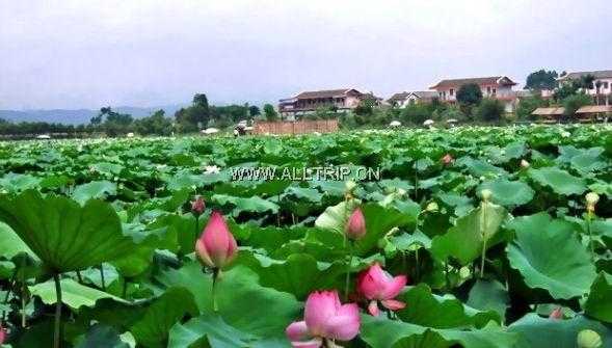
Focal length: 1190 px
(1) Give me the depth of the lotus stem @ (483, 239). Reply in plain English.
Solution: Looks like 4.2 m.
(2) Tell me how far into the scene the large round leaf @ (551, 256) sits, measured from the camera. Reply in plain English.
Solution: Close to 4.3 m.
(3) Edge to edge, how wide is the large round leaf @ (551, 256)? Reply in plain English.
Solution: About 0.4 m, judging by the image.
